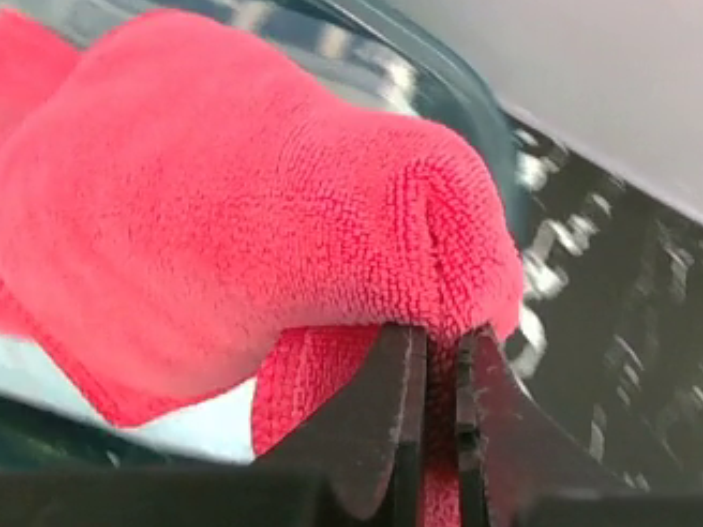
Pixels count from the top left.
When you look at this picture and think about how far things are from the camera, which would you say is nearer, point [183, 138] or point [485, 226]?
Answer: point [485, 226]
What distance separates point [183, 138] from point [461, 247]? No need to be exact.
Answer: roughly 0.06 m
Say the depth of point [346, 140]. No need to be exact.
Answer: roughly 0.14 m
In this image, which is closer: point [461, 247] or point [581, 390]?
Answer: point [461, 247]
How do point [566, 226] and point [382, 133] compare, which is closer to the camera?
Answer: point [382, 133]
